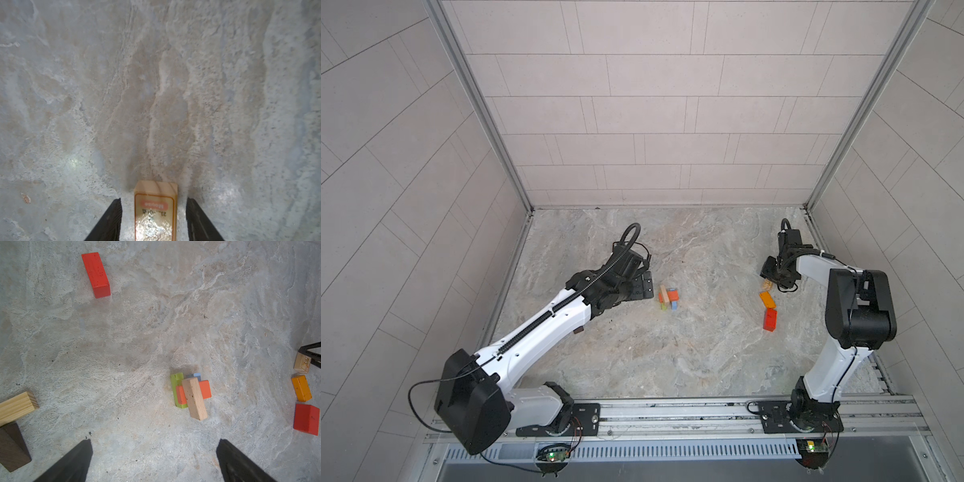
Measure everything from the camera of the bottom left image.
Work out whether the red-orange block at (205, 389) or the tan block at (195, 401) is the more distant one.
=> red-orange block
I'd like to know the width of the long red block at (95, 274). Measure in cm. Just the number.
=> 2.9
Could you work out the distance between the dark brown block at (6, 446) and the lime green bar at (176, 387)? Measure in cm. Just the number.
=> 26.3
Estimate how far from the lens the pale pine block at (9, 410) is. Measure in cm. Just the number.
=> 19.7
